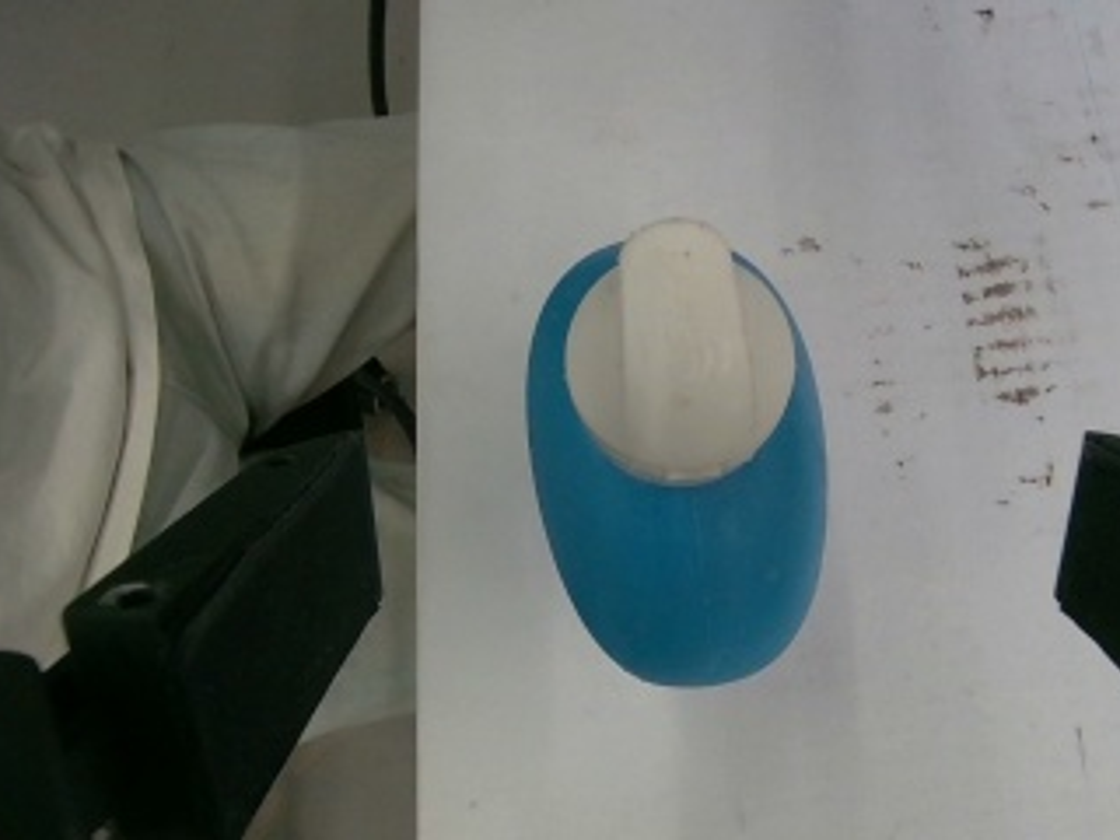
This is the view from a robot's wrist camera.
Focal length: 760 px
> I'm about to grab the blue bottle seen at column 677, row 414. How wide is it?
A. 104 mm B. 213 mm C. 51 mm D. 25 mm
C
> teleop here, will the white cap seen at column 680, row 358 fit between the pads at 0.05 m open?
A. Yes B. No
A
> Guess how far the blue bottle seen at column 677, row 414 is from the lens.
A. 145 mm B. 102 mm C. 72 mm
B
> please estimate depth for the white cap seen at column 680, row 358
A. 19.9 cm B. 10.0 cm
B
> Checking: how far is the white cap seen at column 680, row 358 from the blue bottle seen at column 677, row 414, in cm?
0.8 cm
